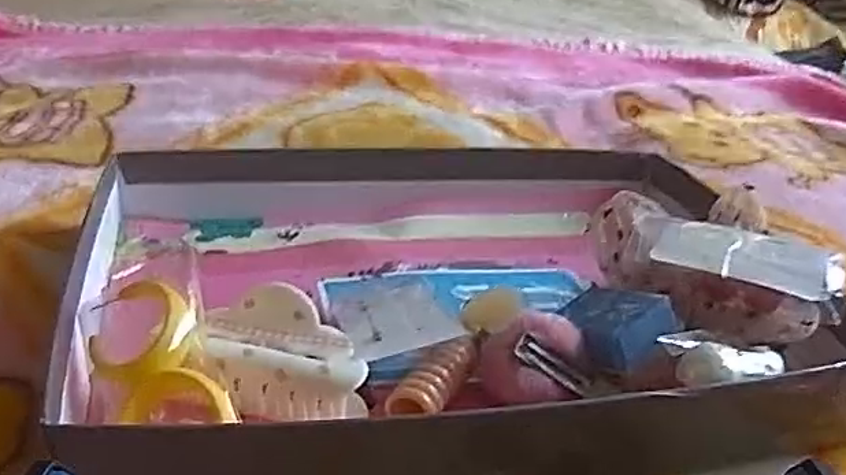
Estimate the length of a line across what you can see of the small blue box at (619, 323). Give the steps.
Physical size ≈ 3.4 cm
Edge pixels: (585, 344), (665, 296)
Apparent size = √((665 - 585)² + (344 - 296)²) = 93 px
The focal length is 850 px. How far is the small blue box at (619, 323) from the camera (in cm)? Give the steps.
Distance = focal length · physical size / apparent size = 850 · 3.4 / 93 = 31.1 cm
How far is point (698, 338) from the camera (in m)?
0.292
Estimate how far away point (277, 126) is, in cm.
56.9
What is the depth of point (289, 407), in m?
0.269
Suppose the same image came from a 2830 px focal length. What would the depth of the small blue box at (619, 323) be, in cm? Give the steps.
Distance = focal length · physical size / apparent size = 2830 · 3.4 / 93 = 103.5 cm
